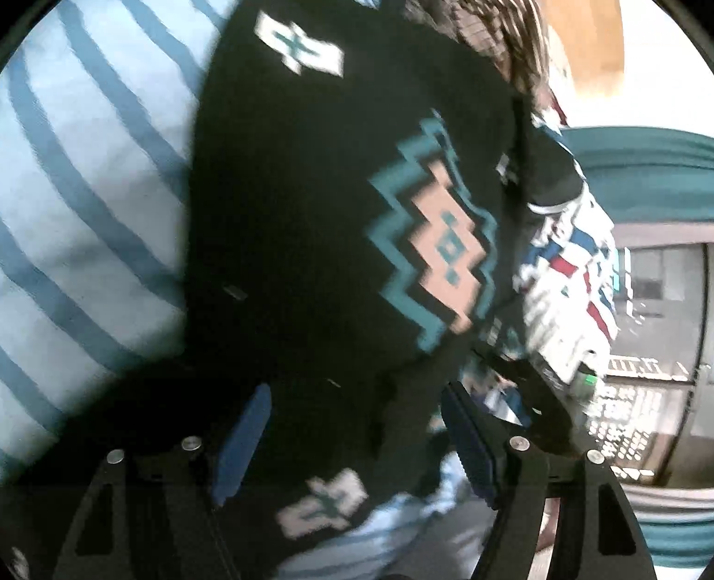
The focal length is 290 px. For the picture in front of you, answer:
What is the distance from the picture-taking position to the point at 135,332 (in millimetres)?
97

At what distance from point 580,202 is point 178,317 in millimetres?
710

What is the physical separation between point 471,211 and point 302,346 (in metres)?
0.254

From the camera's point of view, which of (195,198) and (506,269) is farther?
(506,269)

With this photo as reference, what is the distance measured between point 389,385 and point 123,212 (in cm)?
19.7

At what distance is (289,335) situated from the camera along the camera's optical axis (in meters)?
0.153

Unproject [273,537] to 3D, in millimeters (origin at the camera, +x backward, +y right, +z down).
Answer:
(-133, -57, 165)

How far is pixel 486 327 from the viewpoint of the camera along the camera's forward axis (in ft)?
1.091

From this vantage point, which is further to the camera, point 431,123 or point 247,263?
point 431,123

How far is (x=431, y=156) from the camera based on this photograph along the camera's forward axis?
0.257 m

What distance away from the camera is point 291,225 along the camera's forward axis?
154 millimetres

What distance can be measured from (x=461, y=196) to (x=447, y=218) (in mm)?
50

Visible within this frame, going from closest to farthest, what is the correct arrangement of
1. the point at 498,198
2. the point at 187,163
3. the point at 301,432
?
1. the point at 187,163
2. the point at 301,432
3. the point at 498,198

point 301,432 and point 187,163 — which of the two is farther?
point 301,432

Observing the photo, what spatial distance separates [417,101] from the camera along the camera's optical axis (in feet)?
0.786

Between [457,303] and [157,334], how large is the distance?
25.2 centimetres

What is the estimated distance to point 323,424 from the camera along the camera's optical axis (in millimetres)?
166

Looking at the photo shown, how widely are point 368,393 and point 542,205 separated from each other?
1.558 feet

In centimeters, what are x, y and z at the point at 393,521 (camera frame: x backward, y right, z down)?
(-24.5, 4.2, 26.0)

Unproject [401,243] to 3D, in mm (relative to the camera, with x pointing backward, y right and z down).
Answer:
(-222, 35, -37)

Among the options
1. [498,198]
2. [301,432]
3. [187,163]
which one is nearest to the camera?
[187,163]

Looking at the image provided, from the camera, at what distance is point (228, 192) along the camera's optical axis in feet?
0.421

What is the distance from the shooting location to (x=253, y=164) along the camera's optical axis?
0.136 m
